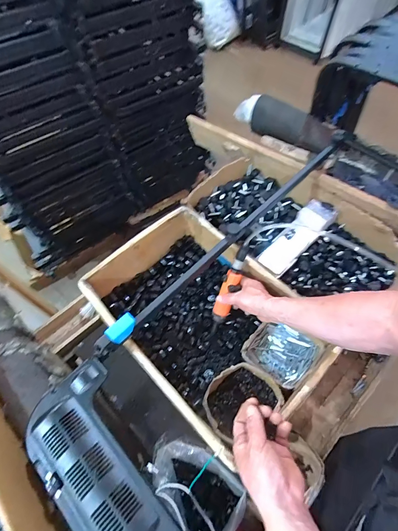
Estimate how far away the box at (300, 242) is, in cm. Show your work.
Opposite edges: (329, 204), (267, 269)
Real size: about 25.3 cm
Size in pixels = sqrt((329 - 267)^2 + (269 - 204)^2) = 90 px
Focal length: about 300 px
Distance = focal length * real size / size in pixels = 300 * 25.3 / 90 = 84.3 cm
